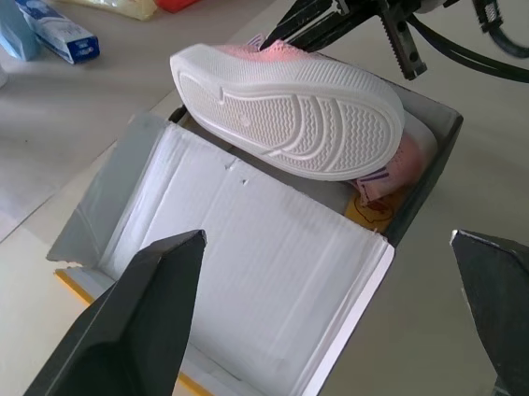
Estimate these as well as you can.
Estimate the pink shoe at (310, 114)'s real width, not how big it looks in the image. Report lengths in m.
Roughly 0.067 m.
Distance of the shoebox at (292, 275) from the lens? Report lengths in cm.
Roughly 21.6 cm.
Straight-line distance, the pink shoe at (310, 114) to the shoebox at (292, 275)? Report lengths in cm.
Roughly 9.2 cm.
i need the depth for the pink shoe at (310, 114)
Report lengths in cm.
Roughly 19.5 cm.
